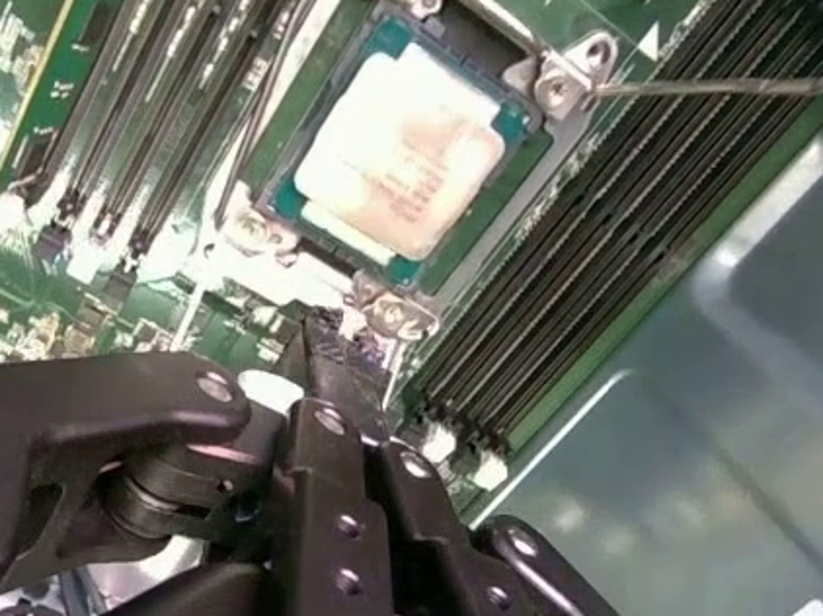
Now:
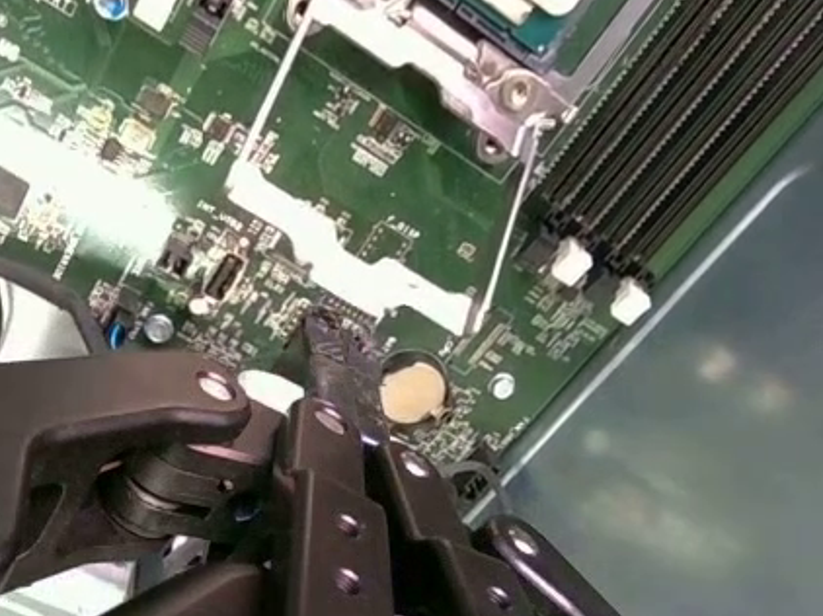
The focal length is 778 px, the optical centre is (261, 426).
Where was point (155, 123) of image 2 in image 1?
[93, 330]
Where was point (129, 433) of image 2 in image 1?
on the gripper
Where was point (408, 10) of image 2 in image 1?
[294, 254]
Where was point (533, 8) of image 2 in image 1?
[396, 255]
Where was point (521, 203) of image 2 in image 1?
[399, 391]
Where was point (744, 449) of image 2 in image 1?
hidden
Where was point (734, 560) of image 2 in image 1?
out of view
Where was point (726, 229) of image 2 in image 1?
[574, 408]
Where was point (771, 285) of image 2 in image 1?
[597, 471]
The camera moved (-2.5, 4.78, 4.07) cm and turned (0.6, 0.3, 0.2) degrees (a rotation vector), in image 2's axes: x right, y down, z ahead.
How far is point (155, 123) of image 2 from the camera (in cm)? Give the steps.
Match in image 1: (93, 330)
Lens distortion: small
Corrected for the turn = (93, 330) rotated by (-0.6, -0.3, -0.2) degrees = (89, 339)
Parallax in y = 339 − 123 = 216 px
Pixels from centre = 339 − 426 = -87 px
Depth = (focal length × move down − pixels from centre × move ahead) ÷ parallax = (778 × 4.78 − (-87) × 4.07) ÷ 216 = (3718.84 − (-354.09)) ÷ 216 = 4072.93 ÷ 216 = 18.9 cm
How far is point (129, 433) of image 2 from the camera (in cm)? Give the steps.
Match in image 1: it moves with the camera, so can't triangulate
Estimated depth ≈ 9.8 cm
